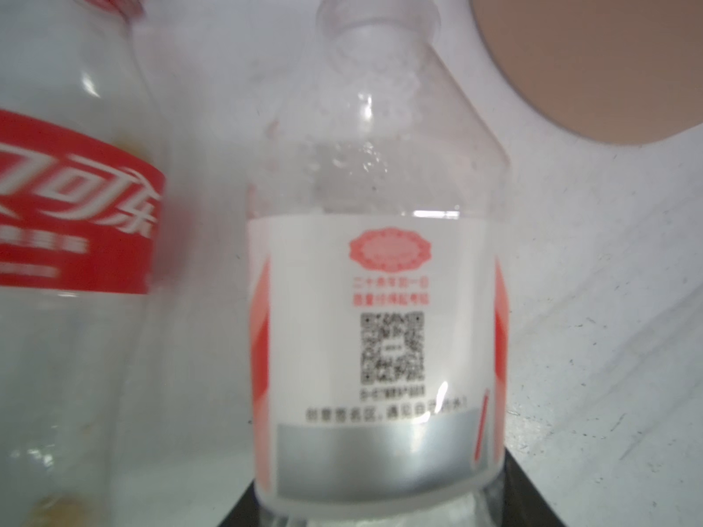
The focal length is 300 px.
From the lens, point x=198, y=236 is about 0.144 m away.
When point x=49, y=180 and point x=289, y=26 are compared by distance to the camera, the closer is point x=49, y=180.
The distance between the lens and point x=583, y=188 is 0.163 m.
Depth-wise, of point x=250, y=95 and point x=469, y=415, the nearer is point x=469, y=415.
